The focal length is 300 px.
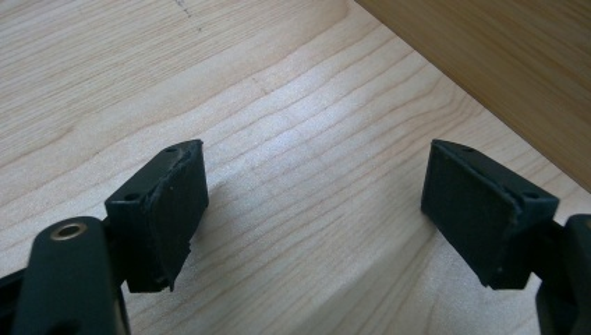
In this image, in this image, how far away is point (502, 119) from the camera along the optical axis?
115 mm

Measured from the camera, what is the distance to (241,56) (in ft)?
0.420

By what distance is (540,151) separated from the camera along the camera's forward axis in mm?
109

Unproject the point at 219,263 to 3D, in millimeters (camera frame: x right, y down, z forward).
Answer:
(-23, 29, 93)

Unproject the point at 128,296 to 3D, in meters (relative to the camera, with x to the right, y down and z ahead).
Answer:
(-0.049, 0.038, 0.088)

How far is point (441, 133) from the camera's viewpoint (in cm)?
11.3

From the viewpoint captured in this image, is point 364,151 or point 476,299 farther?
point 364,151

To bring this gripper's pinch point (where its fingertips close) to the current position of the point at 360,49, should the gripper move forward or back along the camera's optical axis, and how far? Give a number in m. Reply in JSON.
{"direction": "forward", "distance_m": 0.023}

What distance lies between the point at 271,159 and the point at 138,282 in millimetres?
57

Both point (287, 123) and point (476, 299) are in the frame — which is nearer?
point (476, 299)

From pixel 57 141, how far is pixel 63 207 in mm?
27

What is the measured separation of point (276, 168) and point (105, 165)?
60mm

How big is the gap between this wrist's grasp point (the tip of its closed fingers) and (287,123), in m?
0.016

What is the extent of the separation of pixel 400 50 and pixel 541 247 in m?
0.096

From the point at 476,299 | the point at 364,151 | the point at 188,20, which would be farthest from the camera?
the point at 188,20

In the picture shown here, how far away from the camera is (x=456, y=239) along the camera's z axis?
0.258ft

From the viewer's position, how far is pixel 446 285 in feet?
0.298

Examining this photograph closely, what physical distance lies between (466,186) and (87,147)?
123 millimetres

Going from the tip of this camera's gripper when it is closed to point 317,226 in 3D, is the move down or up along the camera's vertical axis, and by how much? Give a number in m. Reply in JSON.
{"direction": "down", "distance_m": 0.024}

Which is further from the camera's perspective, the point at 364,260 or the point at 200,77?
the point at 200,77

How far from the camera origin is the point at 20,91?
0.390 feet

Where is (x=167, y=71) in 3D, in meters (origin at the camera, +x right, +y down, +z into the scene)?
(-0.053, -0.039, 0.124)

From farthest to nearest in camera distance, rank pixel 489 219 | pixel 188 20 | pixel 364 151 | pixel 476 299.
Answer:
pixel 188 20 > pixel 364 151 > pixel 476 299 > pixel 489 219

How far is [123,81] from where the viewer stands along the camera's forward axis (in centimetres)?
12.1

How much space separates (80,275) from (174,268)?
0.075 ft

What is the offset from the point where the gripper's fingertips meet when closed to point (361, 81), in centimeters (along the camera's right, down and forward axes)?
(2.2, -3.0, 1.6)

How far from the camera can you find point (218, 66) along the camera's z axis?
0.125 m
